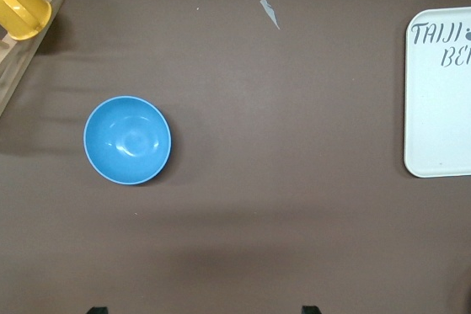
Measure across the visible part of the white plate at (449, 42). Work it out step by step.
Real span ≈ 26.6 cm
Edges: (449, 8), (449, 175)
Apparent span = 175 - 8 = 167 px
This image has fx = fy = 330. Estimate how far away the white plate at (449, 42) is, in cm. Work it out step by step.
Distance from the camera = focal length * real span / apparent span = 330 * 26.6 / 167 = 52.6 cm
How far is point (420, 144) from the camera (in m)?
0.542
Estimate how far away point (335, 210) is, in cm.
56.1
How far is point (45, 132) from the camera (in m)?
0.552
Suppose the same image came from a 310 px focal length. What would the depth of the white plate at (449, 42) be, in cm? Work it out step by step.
Distance from the camera = focal length * real span / apparent span = 310 * 26.6 / 167 = 49.4 cm
